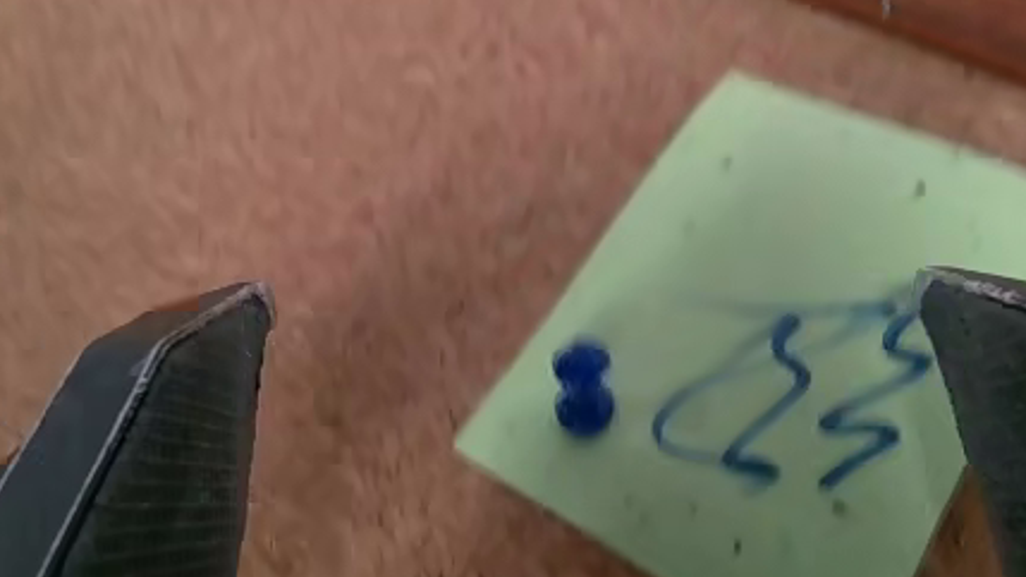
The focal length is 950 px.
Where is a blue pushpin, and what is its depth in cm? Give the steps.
Position in the image: (587, 405)
Edge pixels: (581, 341), (586, 436)
Apparent size = √((586 − 581)² + (436 − 341)²) = 95 px
Physical size ≈ 1.2 cm
Distance = focal length × physical size ÷ apparent size = 950 × 1.2 ÷ 95 = 12.0 cm
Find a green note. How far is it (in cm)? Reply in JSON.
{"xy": [773, 470], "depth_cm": 11.4}
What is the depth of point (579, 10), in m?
0.162
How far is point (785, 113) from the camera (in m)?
0.144
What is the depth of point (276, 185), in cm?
15.2
